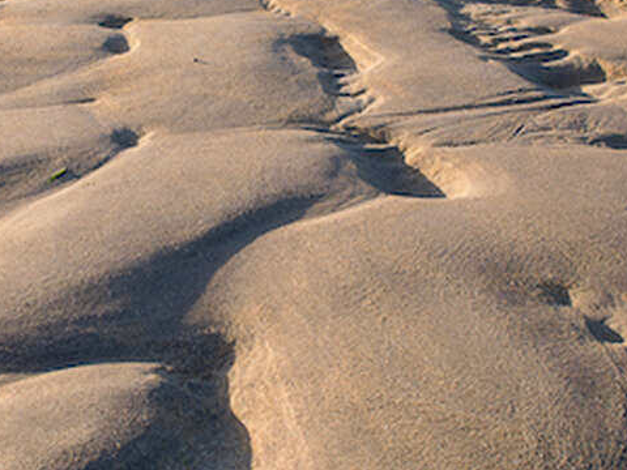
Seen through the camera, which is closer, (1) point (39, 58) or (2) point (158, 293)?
(2) point (158, 293)

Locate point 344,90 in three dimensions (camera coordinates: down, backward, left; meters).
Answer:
(-0.28, -1.94, -0.06)

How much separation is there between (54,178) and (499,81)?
0.90 metres

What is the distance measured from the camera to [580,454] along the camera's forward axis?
110 centimetres

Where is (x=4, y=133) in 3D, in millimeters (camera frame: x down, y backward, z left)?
(-170, -1667, 523)

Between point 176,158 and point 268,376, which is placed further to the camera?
point 176,158

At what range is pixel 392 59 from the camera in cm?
208

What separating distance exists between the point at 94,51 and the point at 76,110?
33 centimetres

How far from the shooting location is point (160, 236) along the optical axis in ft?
4.60

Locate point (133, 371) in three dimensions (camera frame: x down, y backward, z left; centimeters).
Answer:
(16, -118, 21)

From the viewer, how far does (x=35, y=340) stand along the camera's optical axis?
122cm

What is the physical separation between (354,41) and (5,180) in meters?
0.93

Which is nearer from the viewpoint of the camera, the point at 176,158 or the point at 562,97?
the point at 176,158

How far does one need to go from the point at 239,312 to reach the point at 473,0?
5.07 feet

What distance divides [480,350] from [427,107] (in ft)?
2.42

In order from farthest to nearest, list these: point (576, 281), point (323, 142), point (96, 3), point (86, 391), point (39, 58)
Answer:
1. point (96, 3)
2. point (39, 58)
3. point (323, 142)
4. point (576, 281)
5. point (86, 391)

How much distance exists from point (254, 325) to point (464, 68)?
3.20 ft

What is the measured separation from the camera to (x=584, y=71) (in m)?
2.12

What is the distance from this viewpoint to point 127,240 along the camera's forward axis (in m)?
1.39

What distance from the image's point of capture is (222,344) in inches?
49.1

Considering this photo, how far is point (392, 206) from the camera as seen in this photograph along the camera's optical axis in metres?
1.50

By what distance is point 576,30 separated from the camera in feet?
7.62

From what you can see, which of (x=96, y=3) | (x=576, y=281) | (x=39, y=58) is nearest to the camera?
(x=576, y=281)
